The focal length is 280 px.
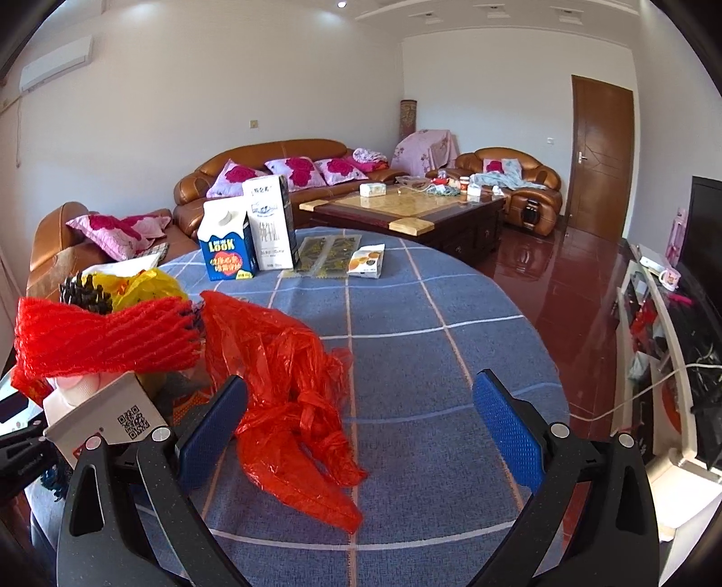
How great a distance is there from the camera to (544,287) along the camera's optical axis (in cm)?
172.4

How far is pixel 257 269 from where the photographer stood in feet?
1.269

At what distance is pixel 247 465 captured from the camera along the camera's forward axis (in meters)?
0.107

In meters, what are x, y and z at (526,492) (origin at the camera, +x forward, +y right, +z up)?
(0.110, 0.099, -0.115)

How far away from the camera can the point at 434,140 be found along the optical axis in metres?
3.313

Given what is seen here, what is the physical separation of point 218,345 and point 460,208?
1.482 metres

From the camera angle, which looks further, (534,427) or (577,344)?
(577,344)

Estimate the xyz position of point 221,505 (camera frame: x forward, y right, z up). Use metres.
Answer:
(0.114, -0.080, -0.123)

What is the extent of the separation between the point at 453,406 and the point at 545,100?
4012 millimetres

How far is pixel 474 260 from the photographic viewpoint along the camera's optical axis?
66.38 inches

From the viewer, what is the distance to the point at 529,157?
2.595 metres

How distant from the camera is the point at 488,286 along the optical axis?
303mm

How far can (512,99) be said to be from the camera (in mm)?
2549

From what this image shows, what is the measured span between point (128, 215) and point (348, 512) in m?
2.811

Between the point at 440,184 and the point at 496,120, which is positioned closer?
the point at 440,184

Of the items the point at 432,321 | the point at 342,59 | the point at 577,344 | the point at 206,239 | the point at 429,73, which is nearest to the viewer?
the point at 432,321

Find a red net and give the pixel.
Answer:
(104, 338)

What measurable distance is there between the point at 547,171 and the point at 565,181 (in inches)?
20.35
